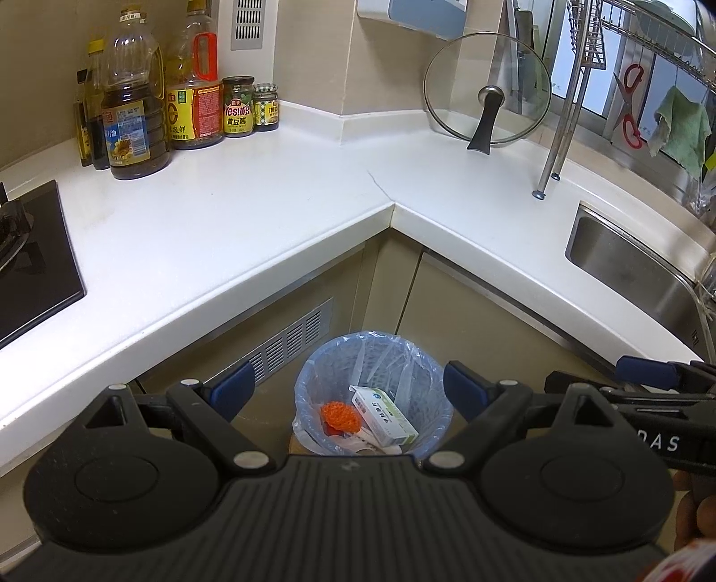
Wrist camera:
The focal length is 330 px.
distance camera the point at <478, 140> It's about 715 mm away.
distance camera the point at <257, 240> It's about 343 mm away.
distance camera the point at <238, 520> It's about 43 mm away.
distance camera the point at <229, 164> It's about 499 mm away.
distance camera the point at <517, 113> It's about 753 mm away.
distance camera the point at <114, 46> It's about 305 mm away.
